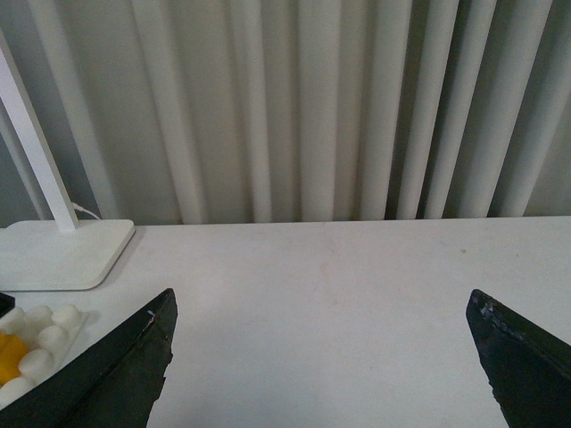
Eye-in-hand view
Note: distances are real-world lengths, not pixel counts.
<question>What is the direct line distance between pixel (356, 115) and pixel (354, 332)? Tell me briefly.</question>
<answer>Just about 35.0 centimetres.</answer>
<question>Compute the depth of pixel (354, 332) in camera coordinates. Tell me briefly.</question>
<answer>40.1 centimetres, roughly.</answer>
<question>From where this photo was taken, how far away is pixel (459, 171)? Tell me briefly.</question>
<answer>Around 61.4 centimetres.</answer>
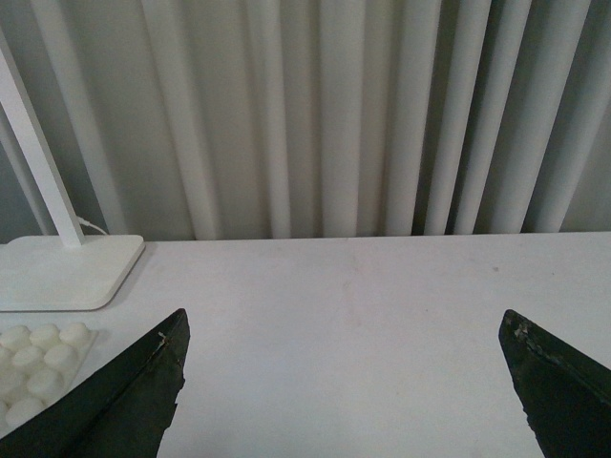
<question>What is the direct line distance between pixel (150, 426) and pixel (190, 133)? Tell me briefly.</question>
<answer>Just about 53.3 centimetres.</answer>
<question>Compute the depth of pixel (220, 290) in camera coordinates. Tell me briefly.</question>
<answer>50.1 centimetres, roughly.</answer>
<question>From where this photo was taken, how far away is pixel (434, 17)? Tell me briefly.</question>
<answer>Around 47.6 centimetres.</answer>
